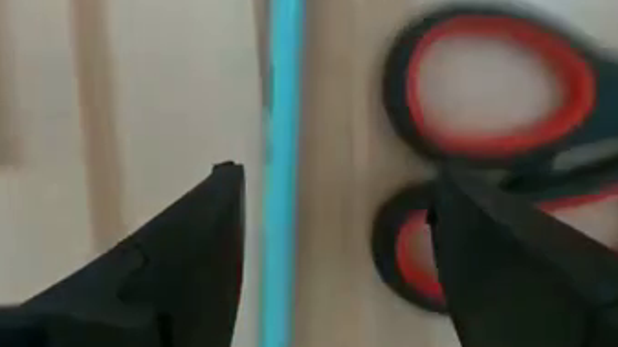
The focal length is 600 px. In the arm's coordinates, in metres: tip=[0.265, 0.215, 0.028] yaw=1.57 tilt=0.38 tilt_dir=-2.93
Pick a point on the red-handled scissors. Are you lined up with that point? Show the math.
Red-handled scissors: pixel (508, 129)
Where the gripper would land: (338, 169)
Error right in the image: about 0.040 m
Error up in the image: about 0.009 m
Image right, in the arm's axes = (cos(yaw), sin(yaw)) = (cos(1.57), sin(1.57)) = (0.001, 1.000)
Image up, in the arm's axes = (-sin(yaw), cos(yaw)) = (-1.000, 0.001)
Move = error right * image right + error up * image up = 0.040 * (0.001, 1.000) + 0.009 * (-1.000, 0.001) = (-0.009, 0.040) m
New position = tip + move = (0.265, 0.215) + (-0.009, 0.040) = (0.256, 0.255) m
Distance to move = sqrt((-0.009)^2 + 0.040^2) = 0.041 m
Lined up (within 0.02 m)? 0.041 >= 0.02, so no
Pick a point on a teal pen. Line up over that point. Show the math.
Teal pen: pixel (281, 122)
Where the gripper would land: (338, 169)
Error right in the image: about -0.013 m
Error up in the image: about 0.011 m
Image right, in the arm's axes = (cos(yaw), sin(yaw)) = (cos(1.57), sin(1.57)) = (0.001, 1.000)
Image up, in the arm's axes = (-sin(yaw), cos(yaw)) = (-1.000, 0.001)
Move = error right * image right + error up * image up = -0.013 * (0.001, 1.000) + 0.011 * (-1.000, 0.001) = (-0.011, -0.013) m
New position = tip + move = (0.265, 0.215) + (-0.011, -0.013) = (0.254, 0.202) m
Distance to move = sqrt((-0.011)^2 + (-0.013)^2) = 0.017 m
Already lined up (within 0.02 m)? 0.017 < 0.02, so yes
